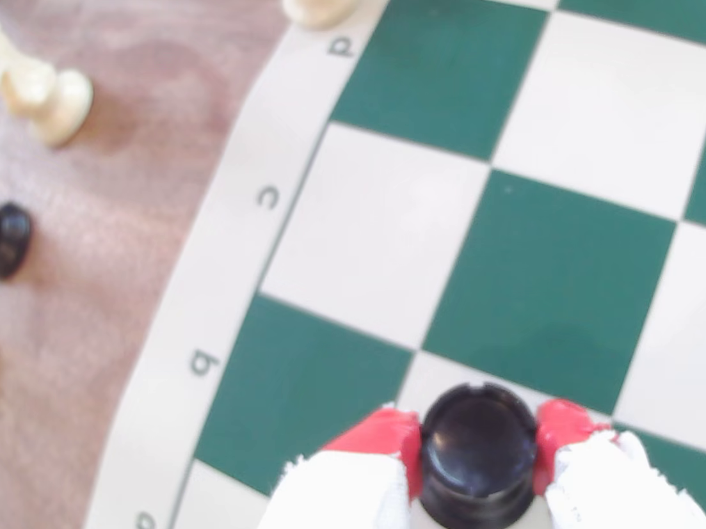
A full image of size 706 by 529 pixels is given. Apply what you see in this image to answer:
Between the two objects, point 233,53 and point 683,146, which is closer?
point 683,146

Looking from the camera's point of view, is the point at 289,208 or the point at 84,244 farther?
the point at 84,244

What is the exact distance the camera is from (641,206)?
0.437 feet

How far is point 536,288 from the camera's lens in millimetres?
136

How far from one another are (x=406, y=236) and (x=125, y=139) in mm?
80

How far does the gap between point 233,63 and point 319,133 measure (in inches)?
1.30

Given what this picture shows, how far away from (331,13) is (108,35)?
2.85 inches

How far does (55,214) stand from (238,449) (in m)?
0.082

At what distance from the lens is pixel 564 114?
14.3 cm

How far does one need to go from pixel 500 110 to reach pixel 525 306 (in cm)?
3.9

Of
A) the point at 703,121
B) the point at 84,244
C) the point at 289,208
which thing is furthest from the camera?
the point at 84,244

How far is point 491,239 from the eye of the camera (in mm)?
142

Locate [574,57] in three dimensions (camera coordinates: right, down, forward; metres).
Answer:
(0.042, -0.041, 0.146)

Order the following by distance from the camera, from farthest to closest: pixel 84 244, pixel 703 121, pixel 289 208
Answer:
pixel 84 244, pixel 289 208, pixel 703 121

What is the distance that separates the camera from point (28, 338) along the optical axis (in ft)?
0.588

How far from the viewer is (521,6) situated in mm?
154

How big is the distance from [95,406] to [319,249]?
0.209ft

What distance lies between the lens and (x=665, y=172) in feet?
0.436

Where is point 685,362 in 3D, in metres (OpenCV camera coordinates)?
(0.055, 0.017, 0.123)

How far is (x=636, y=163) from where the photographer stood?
0.445 feet

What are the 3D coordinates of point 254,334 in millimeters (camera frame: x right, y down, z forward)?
(-20, 14, 154)

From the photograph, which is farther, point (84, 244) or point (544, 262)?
point (84, 244)

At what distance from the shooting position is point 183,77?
0.183 meters
